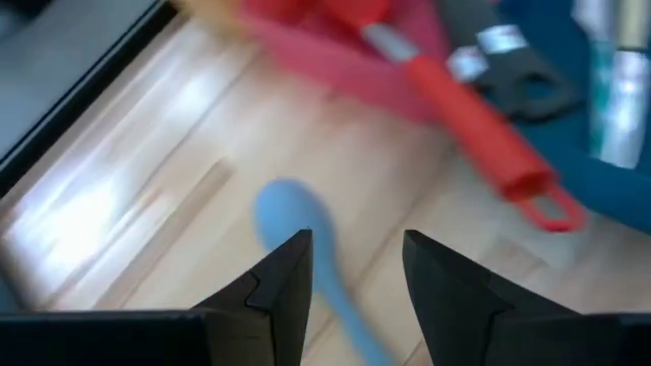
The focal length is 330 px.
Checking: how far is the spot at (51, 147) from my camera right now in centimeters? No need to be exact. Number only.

36

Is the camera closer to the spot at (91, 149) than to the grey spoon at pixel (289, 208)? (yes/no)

no

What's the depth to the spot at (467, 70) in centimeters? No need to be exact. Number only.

18

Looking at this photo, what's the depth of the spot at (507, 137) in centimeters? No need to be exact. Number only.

15

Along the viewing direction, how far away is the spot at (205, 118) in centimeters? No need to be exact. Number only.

32

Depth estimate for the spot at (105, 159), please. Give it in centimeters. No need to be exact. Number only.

33

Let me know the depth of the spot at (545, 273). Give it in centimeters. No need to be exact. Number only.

22

